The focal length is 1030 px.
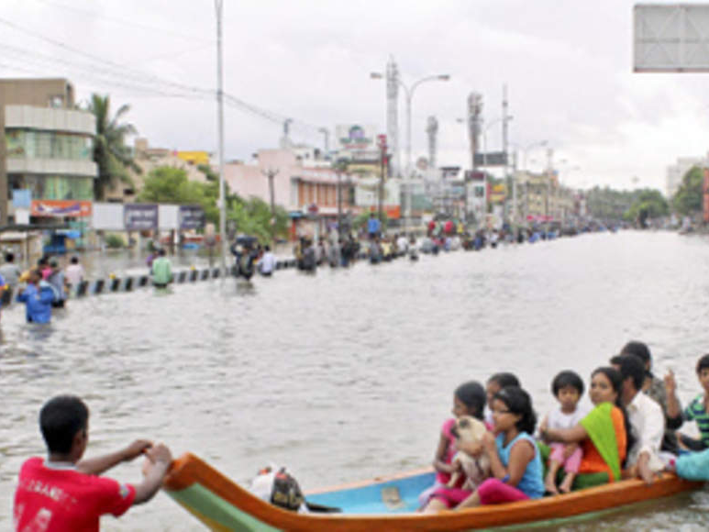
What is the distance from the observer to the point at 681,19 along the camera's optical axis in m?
28.8

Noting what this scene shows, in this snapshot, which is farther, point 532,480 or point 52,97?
point 52,97

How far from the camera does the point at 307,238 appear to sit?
4213 centimetres

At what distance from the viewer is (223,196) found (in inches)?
1431

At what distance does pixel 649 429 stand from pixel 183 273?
27.9m

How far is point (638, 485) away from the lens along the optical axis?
7214mm

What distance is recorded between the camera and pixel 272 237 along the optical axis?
6907cm

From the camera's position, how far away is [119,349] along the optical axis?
1659 centimetres

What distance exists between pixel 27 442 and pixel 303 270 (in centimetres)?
3051

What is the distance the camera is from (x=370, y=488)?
7075 mm

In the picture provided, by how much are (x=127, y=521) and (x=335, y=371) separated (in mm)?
6800

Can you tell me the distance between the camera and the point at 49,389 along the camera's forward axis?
1285 cm

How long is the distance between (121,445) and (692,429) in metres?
5.67

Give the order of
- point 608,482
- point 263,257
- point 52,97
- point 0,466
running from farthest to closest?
point 52,97 > point 263,257 > point 0,466 > point 608,482

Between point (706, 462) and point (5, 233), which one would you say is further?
point (5, 233)

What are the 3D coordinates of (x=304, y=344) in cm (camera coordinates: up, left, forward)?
(-131, 82, 1723)

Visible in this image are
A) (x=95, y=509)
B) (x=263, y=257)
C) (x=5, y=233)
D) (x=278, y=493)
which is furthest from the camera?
(x=5, y=233)

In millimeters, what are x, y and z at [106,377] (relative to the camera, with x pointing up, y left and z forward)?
(-1478, 3280, 13798)

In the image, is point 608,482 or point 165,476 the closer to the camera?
point 165,476

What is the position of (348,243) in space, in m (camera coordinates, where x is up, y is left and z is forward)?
(1.00, 0.28, 45.89)

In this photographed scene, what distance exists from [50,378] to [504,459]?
8.58 metres

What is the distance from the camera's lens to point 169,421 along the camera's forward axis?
1091cm

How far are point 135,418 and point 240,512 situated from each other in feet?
18.8
